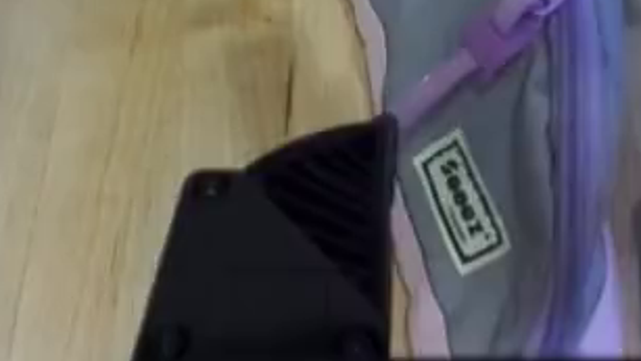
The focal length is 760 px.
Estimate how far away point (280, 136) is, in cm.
29.8
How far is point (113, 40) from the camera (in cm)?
31.6
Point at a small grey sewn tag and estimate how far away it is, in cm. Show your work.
Position in the image: (468, 215)
Edge pixels: (433, 142), (488, 263)
Span in pixels = √((488 - 433)² + (263 - 142)²) = 133 px
True span ≈ 4.0 cm
Distance from the camera = focal length × true span / span in pixels = 760 × 4.0 / 133 = 22.9 cm
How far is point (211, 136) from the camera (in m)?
0.30
